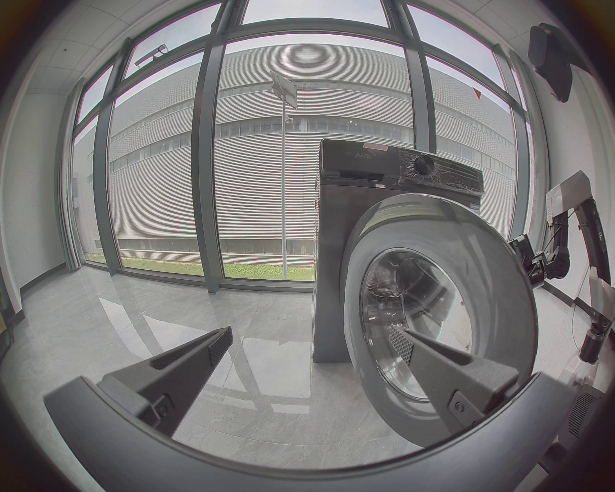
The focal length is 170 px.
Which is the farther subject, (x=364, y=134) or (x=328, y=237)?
(x=364, y=134)

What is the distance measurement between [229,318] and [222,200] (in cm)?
79.8

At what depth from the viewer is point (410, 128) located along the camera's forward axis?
90.1 centimetres

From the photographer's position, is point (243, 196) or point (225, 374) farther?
point (243, 196)

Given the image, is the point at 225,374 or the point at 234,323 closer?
the point at 225,374

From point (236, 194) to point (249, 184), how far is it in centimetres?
11.9

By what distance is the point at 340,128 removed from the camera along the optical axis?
3.061ft

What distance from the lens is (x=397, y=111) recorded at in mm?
867

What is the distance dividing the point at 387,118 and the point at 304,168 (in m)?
0.687

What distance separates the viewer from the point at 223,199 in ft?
3.591

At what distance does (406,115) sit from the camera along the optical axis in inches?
34.34

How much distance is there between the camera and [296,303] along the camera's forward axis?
3.543 ft

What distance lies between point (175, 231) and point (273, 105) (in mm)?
1221

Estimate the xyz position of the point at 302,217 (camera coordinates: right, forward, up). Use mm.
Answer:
(-30, 1122, 190)

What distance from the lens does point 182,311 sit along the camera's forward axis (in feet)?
2.953

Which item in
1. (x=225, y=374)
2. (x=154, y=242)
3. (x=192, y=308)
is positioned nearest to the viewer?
(x=225, y=374)

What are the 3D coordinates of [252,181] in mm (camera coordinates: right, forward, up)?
(-367, 1057, 440)

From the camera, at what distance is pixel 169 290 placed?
3.670ft

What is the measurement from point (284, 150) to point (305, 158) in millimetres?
149

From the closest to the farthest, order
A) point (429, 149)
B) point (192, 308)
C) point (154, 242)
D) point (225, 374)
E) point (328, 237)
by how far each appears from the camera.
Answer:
point (328, 237), point (225, 374), point (429, 149), point (192, 308), point (154, 242)

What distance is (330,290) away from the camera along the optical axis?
50.9 cm

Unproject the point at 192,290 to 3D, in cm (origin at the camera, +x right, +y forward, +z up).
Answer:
(-92.0, 115.2, -36.1)

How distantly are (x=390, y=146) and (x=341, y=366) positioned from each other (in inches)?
33.18
